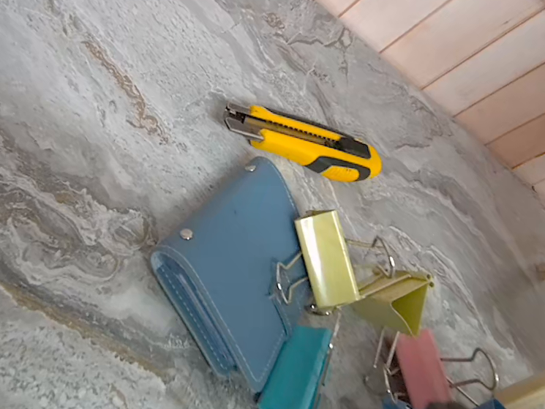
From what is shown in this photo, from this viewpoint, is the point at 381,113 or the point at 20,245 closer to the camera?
the point at 20,245

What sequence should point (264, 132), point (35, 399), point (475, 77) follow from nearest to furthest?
1. point (35, 399)
2. point (264, 132)
3. point (475, 77)

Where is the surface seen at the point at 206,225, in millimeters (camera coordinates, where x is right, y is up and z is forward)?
(-34, -9, 244)

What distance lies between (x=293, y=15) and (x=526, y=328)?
1.133 feet

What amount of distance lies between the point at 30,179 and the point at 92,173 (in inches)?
1.25

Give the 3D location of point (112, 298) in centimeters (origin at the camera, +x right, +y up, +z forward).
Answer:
(-7.4, -4.0, 22.0)

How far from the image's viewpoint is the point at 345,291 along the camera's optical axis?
0.974ft

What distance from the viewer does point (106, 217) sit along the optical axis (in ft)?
0.753

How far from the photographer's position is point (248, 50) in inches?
14.10

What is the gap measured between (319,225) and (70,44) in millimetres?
170

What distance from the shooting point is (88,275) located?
0.706 ft

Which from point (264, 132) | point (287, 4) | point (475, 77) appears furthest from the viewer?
point (475, 77)

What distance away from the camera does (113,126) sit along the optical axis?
249 millimetres

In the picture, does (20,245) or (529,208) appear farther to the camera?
(529,208)

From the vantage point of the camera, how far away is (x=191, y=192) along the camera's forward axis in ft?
0.900

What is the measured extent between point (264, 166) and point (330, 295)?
0.254 feet

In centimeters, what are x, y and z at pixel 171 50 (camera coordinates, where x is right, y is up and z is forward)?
(-6.5, 9.2, 29.9)

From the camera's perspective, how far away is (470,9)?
1.728 ft

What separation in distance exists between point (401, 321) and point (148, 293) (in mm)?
146

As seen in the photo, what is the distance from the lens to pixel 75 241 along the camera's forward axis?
0.706 feet

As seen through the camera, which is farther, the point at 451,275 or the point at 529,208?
the point at 529,208

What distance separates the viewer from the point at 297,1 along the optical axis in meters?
0.434

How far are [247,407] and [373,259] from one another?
160 millimetres
